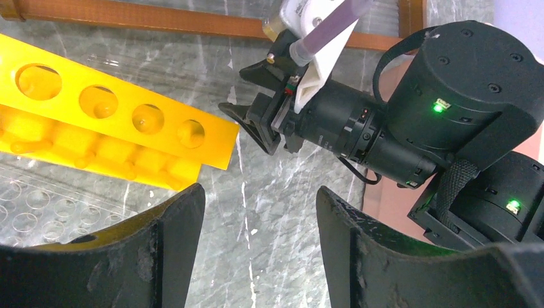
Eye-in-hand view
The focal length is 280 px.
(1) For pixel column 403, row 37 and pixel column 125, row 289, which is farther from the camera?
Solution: pixel column 403, row 37
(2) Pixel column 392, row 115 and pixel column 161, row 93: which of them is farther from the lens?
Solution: pixel column 161, row 93
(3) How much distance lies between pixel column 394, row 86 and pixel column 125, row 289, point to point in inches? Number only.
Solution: 16.0
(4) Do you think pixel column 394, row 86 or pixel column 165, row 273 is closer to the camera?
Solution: pixel column 165, row 273
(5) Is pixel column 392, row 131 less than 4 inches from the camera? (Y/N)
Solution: N
